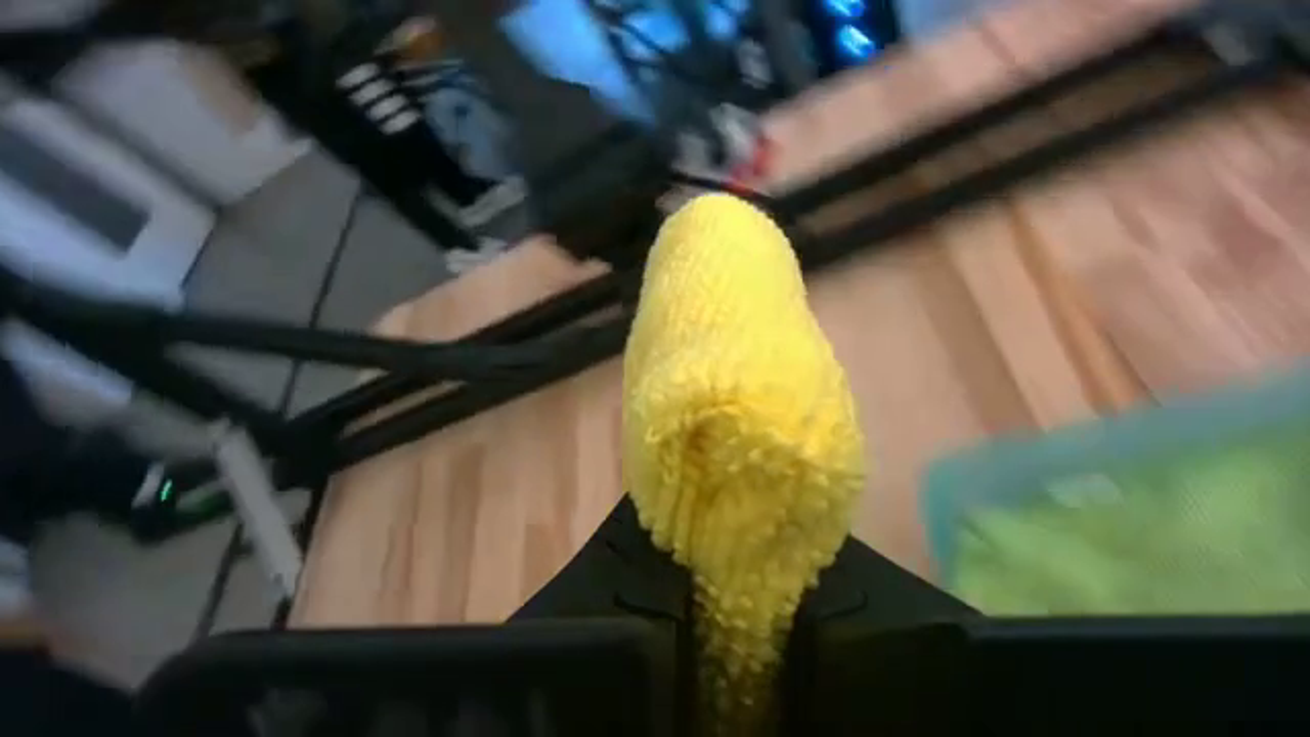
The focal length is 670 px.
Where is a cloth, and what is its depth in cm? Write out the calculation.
Location: (744, 443)
Opposite edges: (632, 496), (858, 425)
Size in the image = sqrt((858 - 632)^2 + (496 - 425)^2) = 237 px
Real size: about 2.6 cm
Depth = focal length * real size / size in the image = 670 * 2.6 / 237 = 7.4 cm
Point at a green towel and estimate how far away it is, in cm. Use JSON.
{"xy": [1134, 514], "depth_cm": 23.5}
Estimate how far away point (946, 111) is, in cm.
42.7
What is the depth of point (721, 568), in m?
0.068
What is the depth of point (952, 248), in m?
0.395
